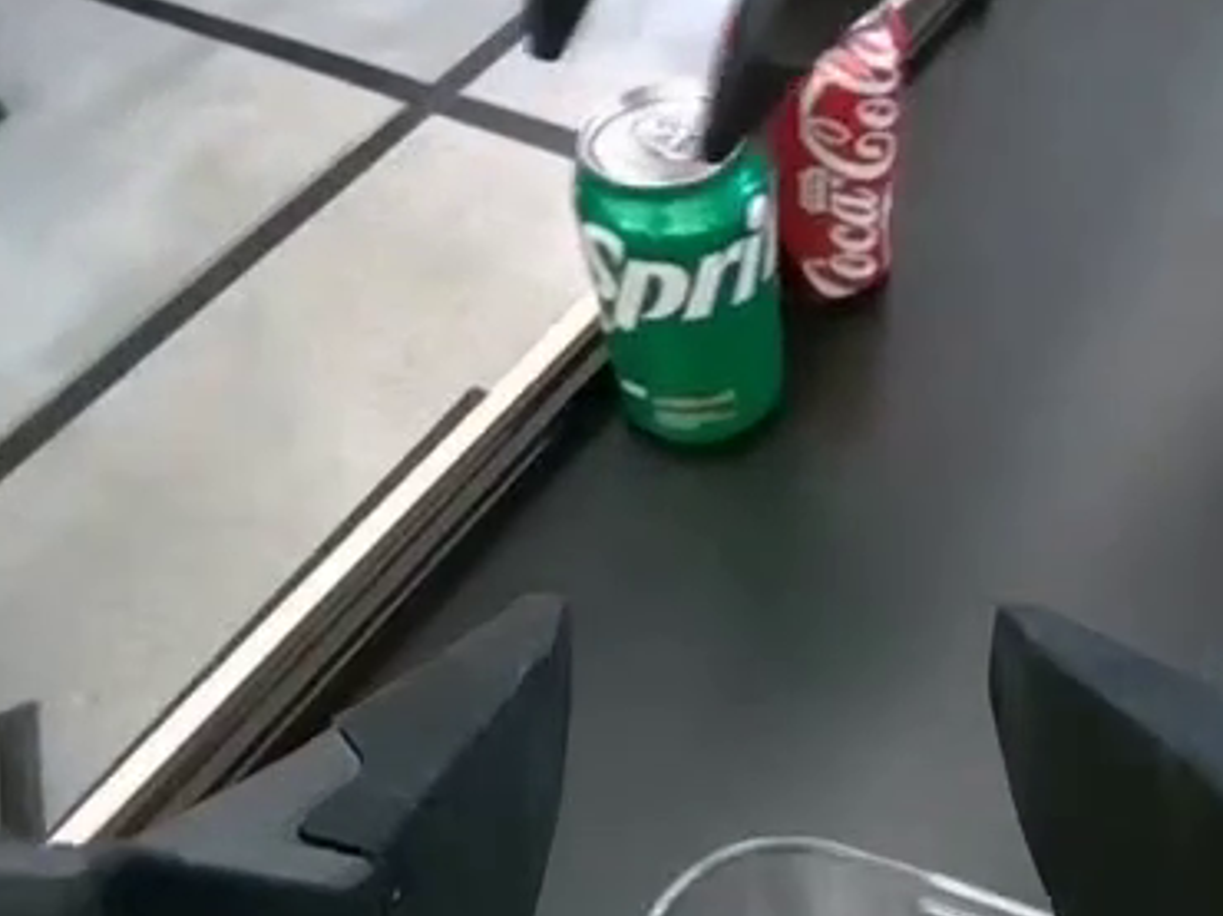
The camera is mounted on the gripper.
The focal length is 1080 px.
### how wide is the green Sprite can located at column 682, row 269, more than 3.2 cm? Yes or no?
Yes

### How long is the green Sprite can located at column 682, row 269 in reality?
13.5 cm

### Give the 3D distance separating the green Sprite can located at column 682, row 269 and the Coca-Cola can located at column 854, row 137.
10.1 cm

### At what distance from the camera does the green Sprite can located at column 682, row 269 appear?
35.6 cm

